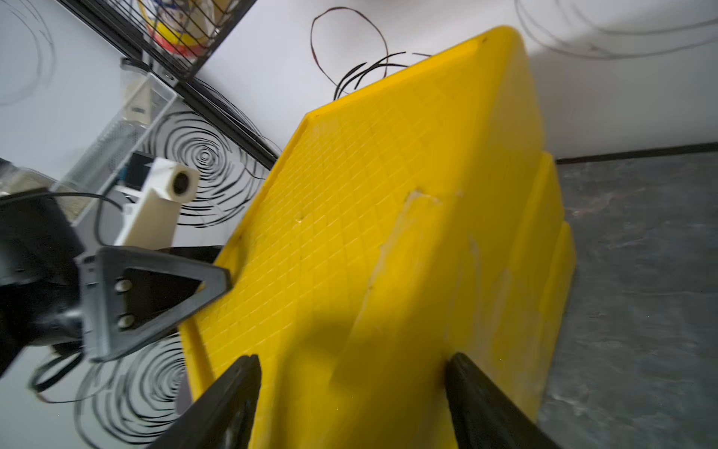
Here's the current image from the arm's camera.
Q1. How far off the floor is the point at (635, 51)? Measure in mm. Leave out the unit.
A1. 86

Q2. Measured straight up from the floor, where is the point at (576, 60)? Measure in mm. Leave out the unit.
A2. 93

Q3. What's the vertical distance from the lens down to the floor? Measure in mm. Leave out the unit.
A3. 290

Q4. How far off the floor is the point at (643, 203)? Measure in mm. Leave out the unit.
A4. 0

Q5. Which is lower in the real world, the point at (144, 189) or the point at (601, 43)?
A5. point at (601, 43)

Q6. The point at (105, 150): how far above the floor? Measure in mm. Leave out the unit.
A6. 342

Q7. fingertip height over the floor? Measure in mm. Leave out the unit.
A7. 205

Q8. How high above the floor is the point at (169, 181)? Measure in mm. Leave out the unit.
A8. 269

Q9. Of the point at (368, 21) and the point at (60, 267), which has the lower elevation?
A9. point at (368, 21)

